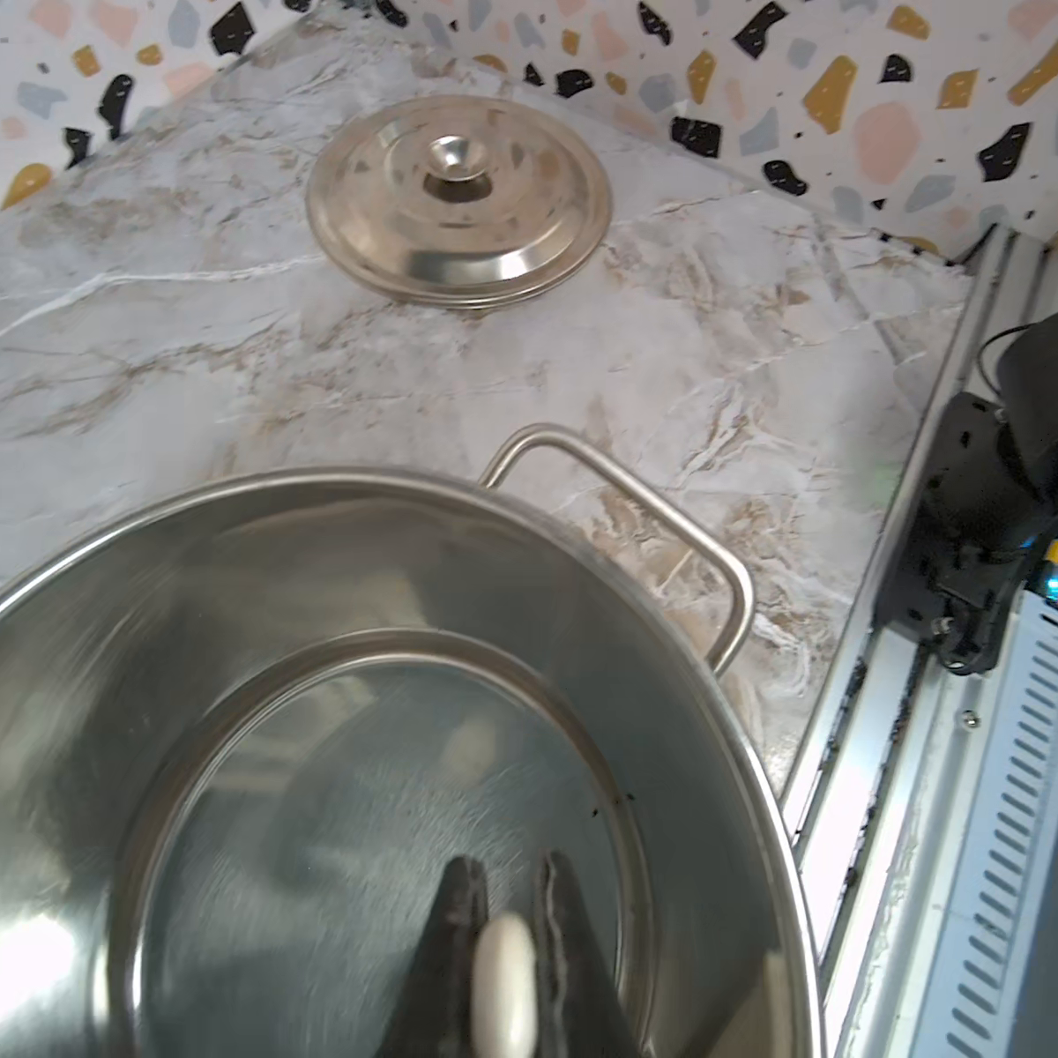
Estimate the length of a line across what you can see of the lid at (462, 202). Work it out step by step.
True span ≈ 25.9 cm
Edge pixels: (308, 202), (610, 202)
Apparent span = 610 - 308 = 302 px
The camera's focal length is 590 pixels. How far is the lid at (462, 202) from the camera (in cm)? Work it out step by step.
Depth = focal length · true span / apparent span = 590 · 25.9 / 302 = 50.6 cm
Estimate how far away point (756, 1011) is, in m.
0.167
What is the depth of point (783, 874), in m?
0.160
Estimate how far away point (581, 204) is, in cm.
51.1
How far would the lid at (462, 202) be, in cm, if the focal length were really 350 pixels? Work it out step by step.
Depth = focal length · true span / apparent span = 350 · 25.9 / 302 = 30.0 cm
